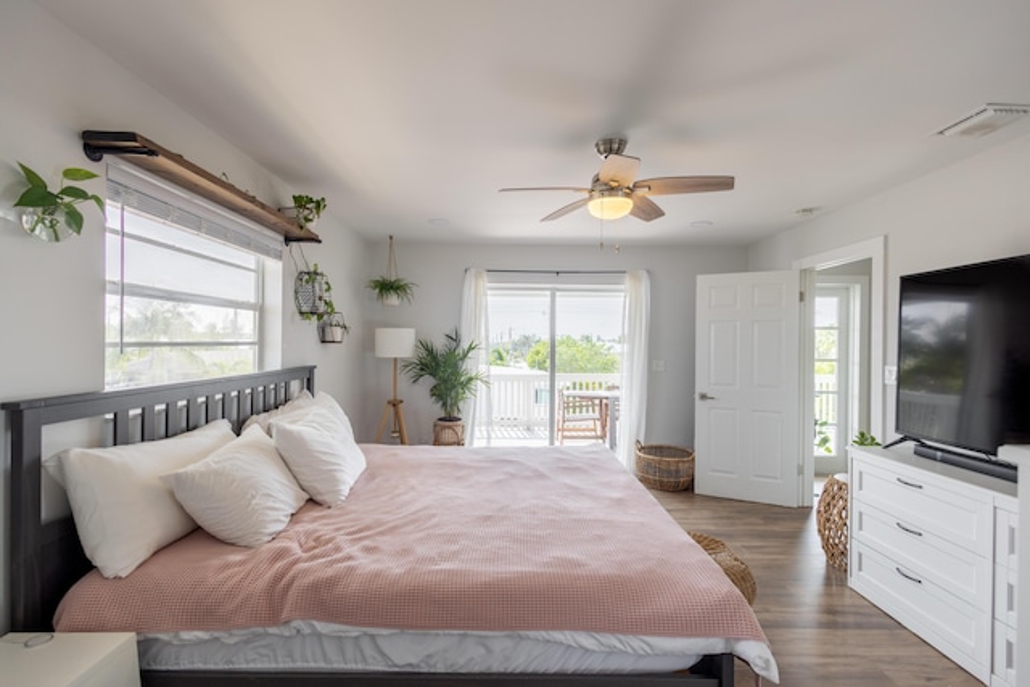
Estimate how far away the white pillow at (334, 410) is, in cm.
293.8
